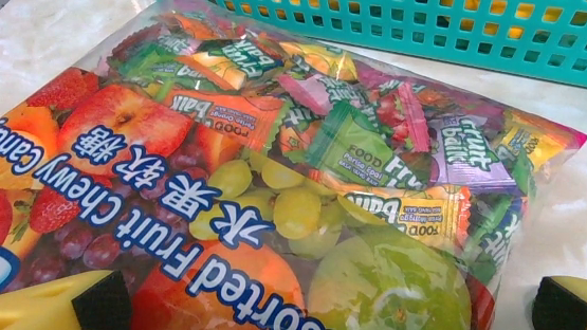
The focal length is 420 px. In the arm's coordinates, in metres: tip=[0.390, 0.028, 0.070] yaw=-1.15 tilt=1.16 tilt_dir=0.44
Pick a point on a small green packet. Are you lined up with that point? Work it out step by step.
Small green packet: pixel (347, 147)
Where the gripper would land if lowered vertically: (331, 305)
Gap right in the image ~ 0.004 m
Gap up in the image ~ 0.052 m
Image right, in the arm's axes = (cos(yaw), sin(yaw)) = (cos(-1.15), sin(-1.15)) = (0.408, -0.913)
Image up, in the arm's axes = (-sin(yaw), cos(yaw)) = (0.913, 0.408)
Move = gap right * image right + gap up * image up = 0.004 * (0.408, -0.913) + 0.052 * (0.913, 0.408) = (0.049, 0.018) m
Goal = tip + move = (0.390, 0.028) + (0.049, 0.018) = (0.439, 0.046) m
Length of the move = sqrt(0.049**2 + 0.018**2) = 0.052 m
Lined up (within 0.02 m)? 0.052 >= 0.02, so no
